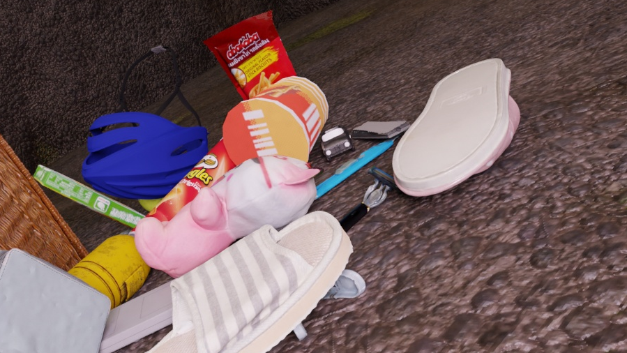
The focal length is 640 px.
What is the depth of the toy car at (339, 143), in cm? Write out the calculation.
Edges: (322, 149), (349, 135)
Actual size across the view ≈ 4.2 cm
Size in pixels = √((349 − 322)² + (149 − 135)²) = 30 px
Distance = focal length × actual size ÷ size in pixels = 640 × 4.2 ÷ 30 = 89.6 cm
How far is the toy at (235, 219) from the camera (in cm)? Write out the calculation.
Edges: (141, 258), (319, 170)
Actual size across the view ≈ 21.9 cm
Size in pixels = √((319 − 141)² + (258 − 170)²) = 199 px
Distance = focal length × actual size ÷ size in pixels = 640 × 21.9 ÷ 199 = 70.4 cm
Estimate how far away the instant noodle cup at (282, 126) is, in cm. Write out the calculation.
Edges: (224, 121), (326, 120)
Actual size across the view ≈ 14.2 cm
Size in pixels = √((326 − 224)² + (121 − 120)²) = 102 px
Distance = focal length × actual size ÷ size in pixels = 640 × 14.2 ÷ 102 = 89.1 cm
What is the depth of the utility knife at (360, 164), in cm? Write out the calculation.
Edges: (316, 194), (396, 137)
Actual size across the view ≈ 11.9 cm
Size in pixels = √((396 − 316)² + (194 − 137)²) = 98 px
Distance = focal length × actual size ÷ size in pixels = 640 × 11.9 ÷ 98 = 77.7 cm
